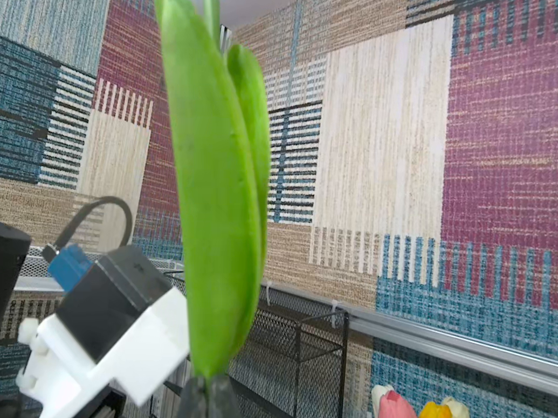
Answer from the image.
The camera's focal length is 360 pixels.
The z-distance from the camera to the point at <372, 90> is 63.4 cm.
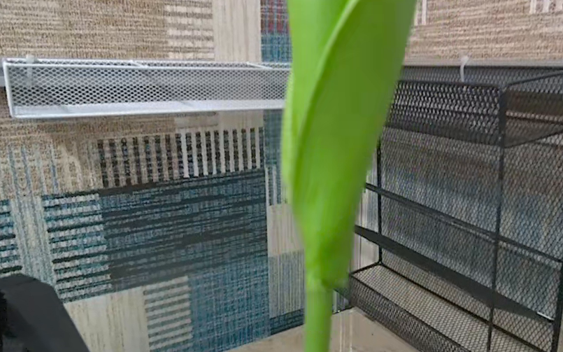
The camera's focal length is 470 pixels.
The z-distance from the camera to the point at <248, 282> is 79.1 cm.
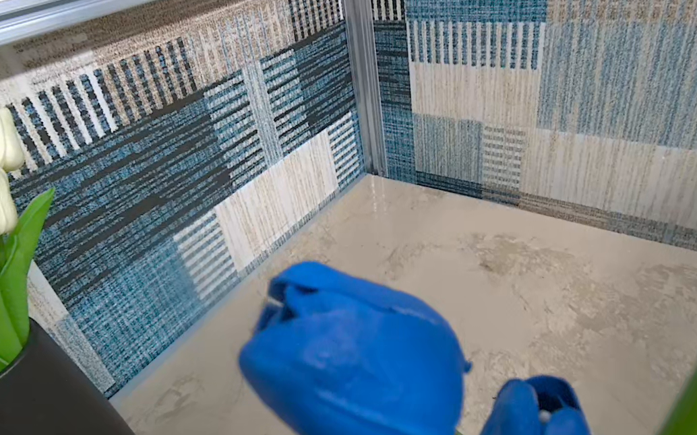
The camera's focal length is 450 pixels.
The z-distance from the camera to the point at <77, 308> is 51.1 cm.
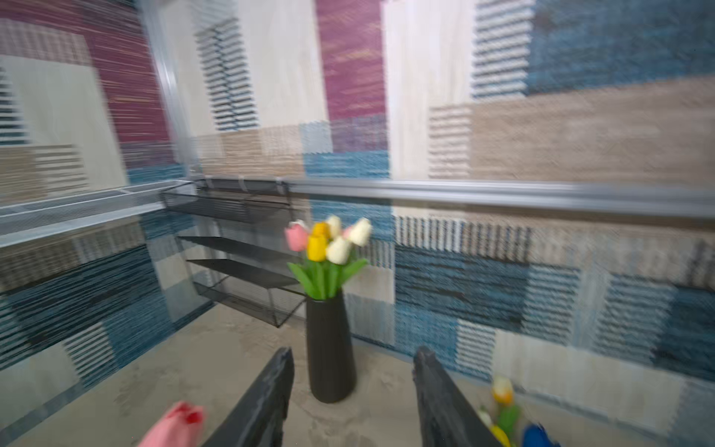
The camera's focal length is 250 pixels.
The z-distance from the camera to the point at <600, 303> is 40.8 cm.
